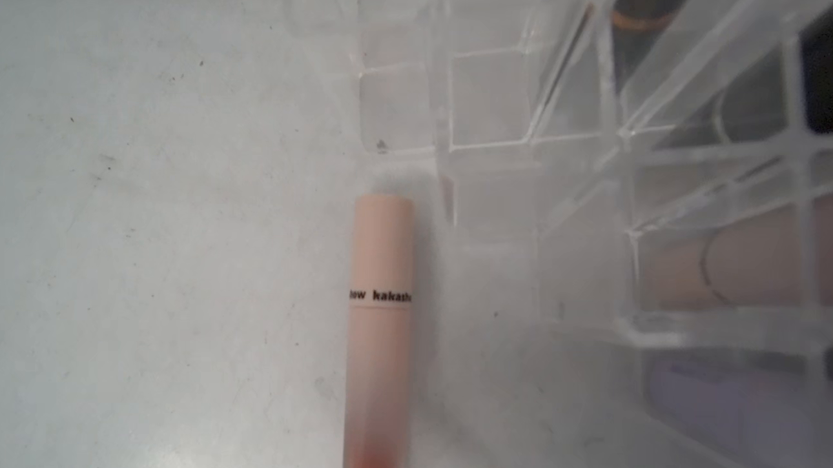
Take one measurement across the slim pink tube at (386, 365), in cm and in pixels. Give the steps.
Real size: about 1.8 cm
Edges: (346, 364), (409, 367)
Size in the image = sqrt((409 - 346)^2 + (367 - 364)^2) = 63 px
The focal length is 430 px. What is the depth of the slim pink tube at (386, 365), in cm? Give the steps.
Distance from the camera = focal length * real size / size in the image = 430 * 1.8 / 63 = 12.3 cm
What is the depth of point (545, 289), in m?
0.133
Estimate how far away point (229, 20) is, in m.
0.155
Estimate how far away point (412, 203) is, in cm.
12.9
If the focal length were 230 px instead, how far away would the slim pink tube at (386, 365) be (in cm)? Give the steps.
Distance from the camera = focal length * real size / size in the image = 230 * 1.8 / 63 = 6.6 cm
